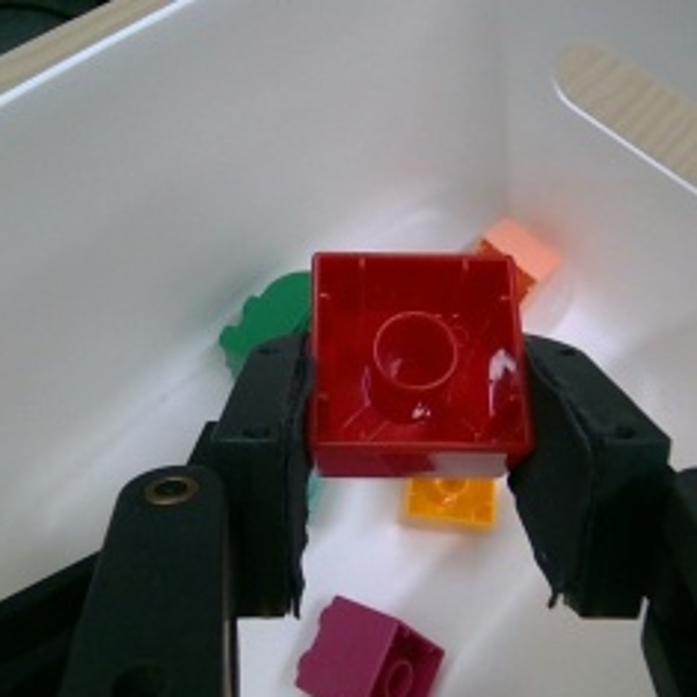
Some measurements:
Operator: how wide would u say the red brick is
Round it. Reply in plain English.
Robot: To grasp the red brick, the gripper must open about 0.03 m.
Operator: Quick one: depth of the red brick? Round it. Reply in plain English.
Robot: From where the picture was taken, the red brick is about 0.10 m away.
